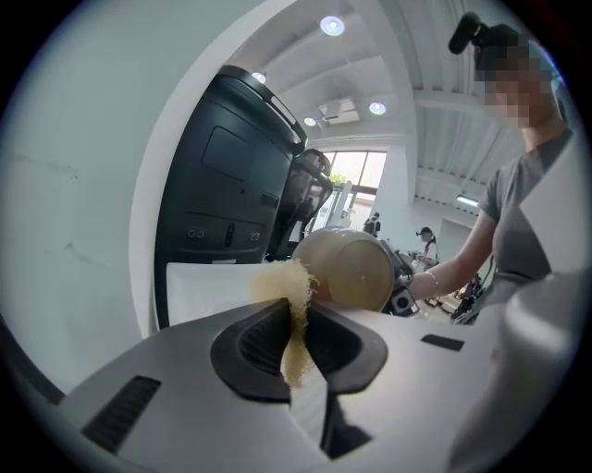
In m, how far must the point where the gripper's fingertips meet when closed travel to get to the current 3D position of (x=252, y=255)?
0.513

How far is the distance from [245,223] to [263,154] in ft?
0.840

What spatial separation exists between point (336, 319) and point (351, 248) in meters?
0.058

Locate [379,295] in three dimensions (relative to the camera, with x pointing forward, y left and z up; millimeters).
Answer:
(107, -76, -56)

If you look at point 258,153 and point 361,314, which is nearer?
point 361,314

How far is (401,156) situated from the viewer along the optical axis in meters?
3.511

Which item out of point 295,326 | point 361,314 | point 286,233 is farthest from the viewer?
point 286,233

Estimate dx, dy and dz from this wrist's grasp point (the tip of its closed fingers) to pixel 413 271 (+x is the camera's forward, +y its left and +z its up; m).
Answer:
(0.081, -0.194, -0.013)

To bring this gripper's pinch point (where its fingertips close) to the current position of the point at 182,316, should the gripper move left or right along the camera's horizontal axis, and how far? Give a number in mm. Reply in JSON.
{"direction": "left", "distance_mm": 176}

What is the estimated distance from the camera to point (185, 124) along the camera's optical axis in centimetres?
19.6

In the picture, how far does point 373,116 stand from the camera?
362.0cm

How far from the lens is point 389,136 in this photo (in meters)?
3.500

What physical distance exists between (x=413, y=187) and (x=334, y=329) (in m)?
4.249

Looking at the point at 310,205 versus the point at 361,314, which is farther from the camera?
the point at 310,205

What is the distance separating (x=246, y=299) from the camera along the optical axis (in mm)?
282

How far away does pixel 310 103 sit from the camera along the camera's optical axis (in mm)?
4166

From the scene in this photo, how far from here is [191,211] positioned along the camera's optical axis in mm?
333

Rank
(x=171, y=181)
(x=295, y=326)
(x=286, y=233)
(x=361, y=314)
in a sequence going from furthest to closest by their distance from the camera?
(x=286, y=233) > (x=171, y=181) > (x=295, y=326) > (x=361, y=314)

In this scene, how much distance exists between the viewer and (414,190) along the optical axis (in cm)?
289.6

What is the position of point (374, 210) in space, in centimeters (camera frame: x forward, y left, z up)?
(407.3, -256.0, 71.3)

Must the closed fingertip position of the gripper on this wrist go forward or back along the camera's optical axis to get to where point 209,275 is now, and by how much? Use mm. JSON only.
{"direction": "forward", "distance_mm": 175}

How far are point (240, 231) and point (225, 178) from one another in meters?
0.194

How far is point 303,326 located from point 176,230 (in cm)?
40.2

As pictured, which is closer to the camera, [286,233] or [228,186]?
[228,186]

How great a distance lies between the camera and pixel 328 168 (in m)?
0.918

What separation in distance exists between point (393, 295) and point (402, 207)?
15.219 ft

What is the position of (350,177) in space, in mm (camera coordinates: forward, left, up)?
(4917, -2140, 2091)
